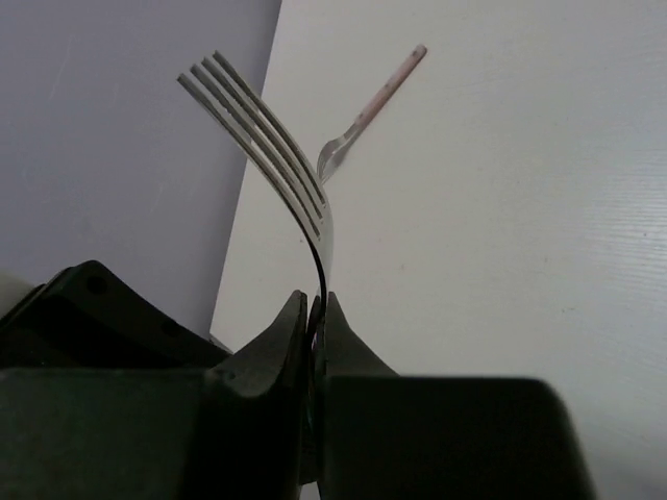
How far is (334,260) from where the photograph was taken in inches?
20.16

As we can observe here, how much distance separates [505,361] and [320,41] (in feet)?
1.802

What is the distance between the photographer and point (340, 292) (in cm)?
49.3

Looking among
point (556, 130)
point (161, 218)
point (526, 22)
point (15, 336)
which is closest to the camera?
point (15, 336)

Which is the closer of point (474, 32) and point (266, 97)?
point (474, 32)

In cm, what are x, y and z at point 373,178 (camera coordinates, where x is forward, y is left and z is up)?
(48.1, -4.7, 9.1)

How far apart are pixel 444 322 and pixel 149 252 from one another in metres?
0.578

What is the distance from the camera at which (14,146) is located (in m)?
0.610

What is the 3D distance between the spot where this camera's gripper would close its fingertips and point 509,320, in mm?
228

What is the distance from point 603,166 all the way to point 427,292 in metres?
0.176

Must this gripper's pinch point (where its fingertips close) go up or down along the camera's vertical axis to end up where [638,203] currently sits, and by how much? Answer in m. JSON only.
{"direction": "up", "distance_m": 0.051}

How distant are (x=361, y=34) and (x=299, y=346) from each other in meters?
0.561

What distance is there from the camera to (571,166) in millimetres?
304

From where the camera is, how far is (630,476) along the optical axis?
0.245m

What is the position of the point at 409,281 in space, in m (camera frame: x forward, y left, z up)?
(0.410, -0.075, -0.026)

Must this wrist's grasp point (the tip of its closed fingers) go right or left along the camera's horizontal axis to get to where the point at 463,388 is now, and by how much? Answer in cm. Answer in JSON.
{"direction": "right", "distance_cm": 1.7}

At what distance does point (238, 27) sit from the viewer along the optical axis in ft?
2.516

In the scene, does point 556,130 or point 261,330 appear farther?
point 261,330

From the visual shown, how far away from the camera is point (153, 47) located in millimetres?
693

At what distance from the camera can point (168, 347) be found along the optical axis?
15.6 cm

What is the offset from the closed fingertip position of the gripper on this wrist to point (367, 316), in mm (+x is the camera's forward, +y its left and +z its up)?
(300, -43, -49)

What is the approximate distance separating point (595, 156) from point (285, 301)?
0.416 m

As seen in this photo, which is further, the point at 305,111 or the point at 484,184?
the point at 305,111

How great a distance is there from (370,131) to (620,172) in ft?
0.936

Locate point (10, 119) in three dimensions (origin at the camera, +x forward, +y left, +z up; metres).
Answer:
(0.602, 0.482, 0.205)

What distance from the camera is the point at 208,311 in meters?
0.824

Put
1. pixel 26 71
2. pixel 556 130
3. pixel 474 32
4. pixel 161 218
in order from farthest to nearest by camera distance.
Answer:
pixel 161 218 → pixel 26 71 → pixel 474 32 → pixel 556 130
